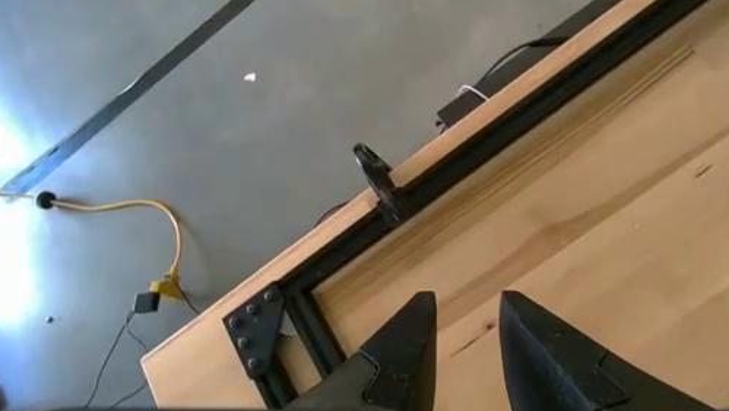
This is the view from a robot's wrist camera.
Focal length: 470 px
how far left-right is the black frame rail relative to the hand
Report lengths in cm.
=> Left: 3.4 centimetres
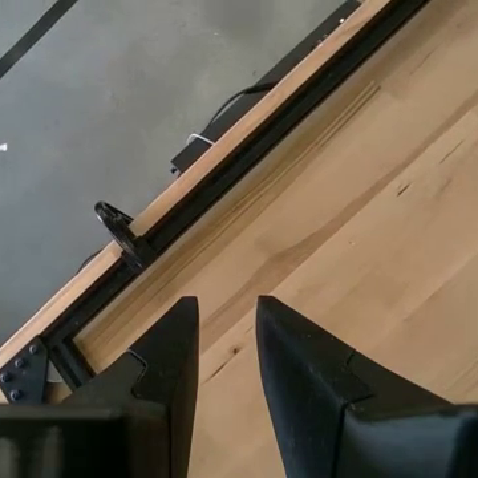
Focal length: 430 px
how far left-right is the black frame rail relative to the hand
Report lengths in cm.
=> Left: 17.4 centimetres
